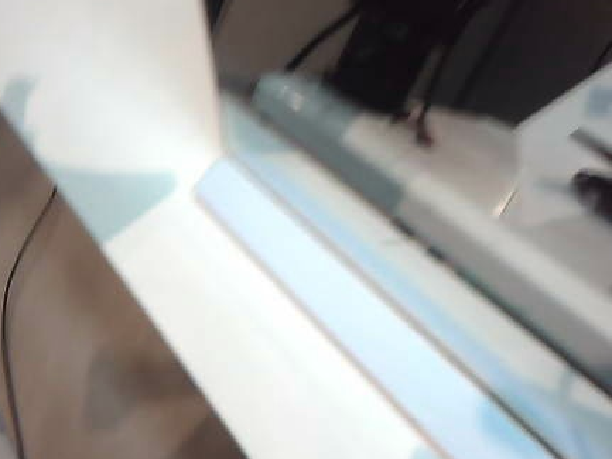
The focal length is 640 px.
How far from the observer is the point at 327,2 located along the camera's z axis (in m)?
0.239

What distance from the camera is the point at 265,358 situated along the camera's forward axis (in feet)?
0.668

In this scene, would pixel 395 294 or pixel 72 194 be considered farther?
pixel 72 194

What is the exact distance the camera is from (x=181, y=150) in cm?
25.3

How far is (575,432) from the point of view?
0.498 feet

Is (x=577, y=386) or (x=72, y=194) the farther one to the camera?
(x=72, y=194)

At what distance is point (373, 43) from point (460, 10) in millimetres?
32

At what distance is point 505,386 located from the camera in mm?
164

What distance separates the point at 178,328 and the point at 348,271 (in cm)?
6.7

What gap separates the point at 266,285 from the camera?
8.37 inches

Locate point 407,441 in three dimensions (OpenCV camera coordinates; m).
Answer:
(0.028, 0.057, 0.172)

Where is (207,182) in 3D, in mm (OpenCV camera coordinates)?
(-37, -17, 238)

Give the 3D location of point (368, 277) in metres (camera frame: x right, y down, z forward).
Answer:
(0.019, 0.015, 0.196)

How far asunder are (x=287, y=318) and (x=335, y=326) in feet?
0.062

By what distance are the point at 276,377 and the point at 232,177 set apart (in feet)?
0.248

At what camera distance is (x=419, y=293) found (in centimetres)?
18.5

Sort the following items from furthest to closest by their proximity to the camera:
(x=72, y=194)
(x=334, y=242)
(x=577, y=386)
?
(x=72, y=194) → (x=334, y=242) → (x=577, y=386)

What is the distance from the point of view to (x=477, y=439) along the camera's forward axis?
0.161 meters

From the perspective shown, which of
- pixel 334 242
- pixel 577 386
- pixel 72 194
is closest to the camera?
pixel 577 386

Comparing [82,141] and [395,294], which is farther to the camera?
[82,141]

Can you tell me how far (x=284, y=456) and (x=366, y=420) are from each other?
0.028m

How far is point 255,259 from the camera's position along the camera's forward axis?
0.218 m

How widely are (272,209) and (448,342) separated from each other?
0.078m
